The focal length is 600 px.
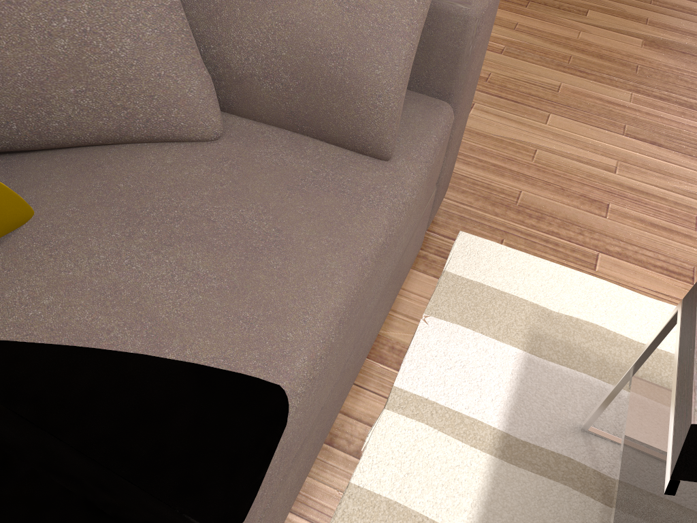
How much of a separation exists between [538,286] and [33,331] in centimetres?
134

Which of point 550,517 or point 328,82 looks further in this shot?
point 550,517

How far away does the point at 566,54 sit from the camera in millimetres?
2709

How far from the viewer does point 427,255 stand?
1815 mm

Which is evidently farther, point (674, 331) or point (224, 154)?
point (674, 331)

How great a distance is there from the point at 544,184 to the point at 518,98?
52 cm

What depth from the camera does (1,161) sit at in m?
1.10

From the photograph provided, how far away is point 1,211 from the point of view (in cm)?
94

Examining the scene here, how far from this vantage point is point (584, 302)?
1732 mm

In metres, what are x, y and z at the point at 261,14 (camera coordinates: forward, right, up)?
(1.10, -0.16, 0.45)

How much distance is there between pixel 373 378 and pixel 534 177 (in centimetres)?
102

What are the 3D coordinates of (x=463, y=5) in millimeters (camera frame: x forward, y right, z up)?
(1271, 243, 538)

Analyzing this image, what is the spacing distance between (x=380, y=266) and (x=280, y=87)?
1.29ft

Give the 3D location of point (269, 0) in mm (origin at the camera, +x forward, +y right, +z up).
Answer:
(1092, -143, 472)

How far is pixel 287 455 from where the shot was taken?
95 centimetres

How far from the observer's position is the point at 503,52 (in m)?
2.67

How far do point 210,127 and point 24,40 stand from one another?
1.08ft

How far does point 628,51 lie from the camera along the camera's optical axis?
9.11 feet

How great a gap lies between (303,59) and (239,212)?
31cm

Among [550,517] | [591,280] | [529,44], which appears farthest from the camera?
[529,44]

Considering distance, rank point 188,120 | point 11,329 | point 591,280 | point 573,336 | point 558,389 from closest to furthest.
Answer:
point 11,329 < point 188,120 < point 558,389 < point 573,336 < point 591,280

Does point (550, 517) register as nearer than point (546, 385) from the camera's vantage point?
Yes

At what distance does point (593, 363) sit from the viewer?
1.59 metres
